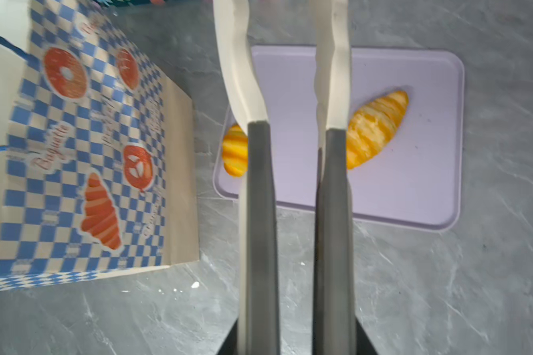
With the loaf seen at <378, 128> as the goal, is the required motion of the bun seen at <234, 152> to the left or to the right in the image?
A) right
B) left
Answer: A
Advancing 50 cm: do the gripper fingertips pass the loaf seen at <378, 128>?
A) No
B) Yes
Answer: B
